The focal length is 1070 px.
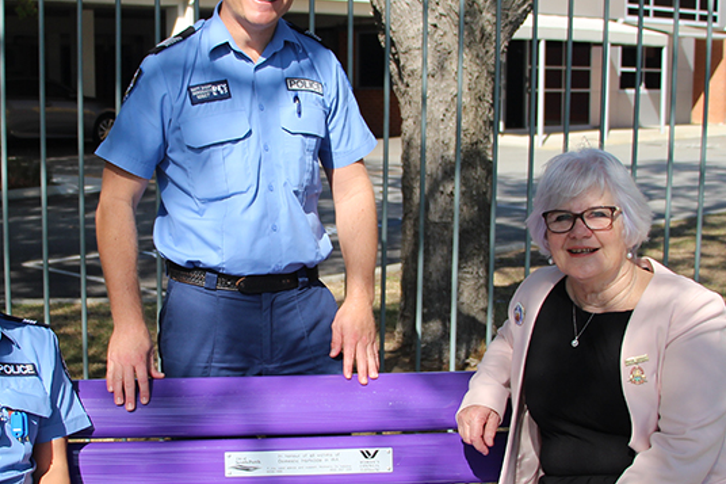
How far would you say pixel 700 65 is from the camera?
124 ft

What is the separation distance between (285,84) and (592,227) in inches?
34.4

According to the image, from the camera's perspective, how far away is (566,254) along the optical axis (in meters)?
2.65

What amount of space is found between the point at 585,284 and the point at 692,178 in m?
16.5

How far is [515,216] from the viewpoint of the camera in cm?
1365

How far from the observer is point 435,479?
306 cm

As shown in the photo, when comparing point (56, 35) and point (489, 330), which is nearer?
point (489, 330)

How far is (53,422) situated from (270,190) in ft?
2.71

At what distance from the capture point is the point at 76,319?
732 cm

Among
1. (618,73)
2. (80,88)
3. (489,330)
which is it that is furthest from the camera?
(618,73)

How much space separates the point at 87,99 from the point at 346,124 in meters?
23.1

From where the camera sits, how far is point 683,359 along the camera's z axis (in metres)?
2.51

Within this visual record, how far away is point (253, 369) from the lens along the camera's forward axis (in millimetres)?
2981

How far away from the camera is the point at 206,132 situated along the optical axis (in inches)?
109

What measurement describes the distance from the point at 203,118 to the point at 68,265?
7569 millimetres

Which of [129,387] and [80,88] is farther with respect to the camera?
[80,88]

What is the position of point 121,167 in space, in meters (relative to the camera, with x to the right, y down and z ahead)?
(-0.62, -0.19, 2.74)

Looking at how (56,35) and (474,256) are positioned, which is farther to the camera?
(56,35)

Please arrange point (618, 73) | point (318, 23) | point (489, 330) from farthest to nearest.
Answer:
point (618, 73), point (318, 23), point (489, 330)

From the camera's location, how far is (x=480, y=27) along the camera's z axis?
6.10 meters

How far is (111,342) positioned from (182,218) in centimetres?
39

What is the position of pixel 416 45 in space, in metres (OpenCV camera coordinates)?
(0.29, -1.07, 5.95)

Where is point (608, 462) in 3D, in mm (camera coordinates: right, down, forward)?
(599, 540, 2662)
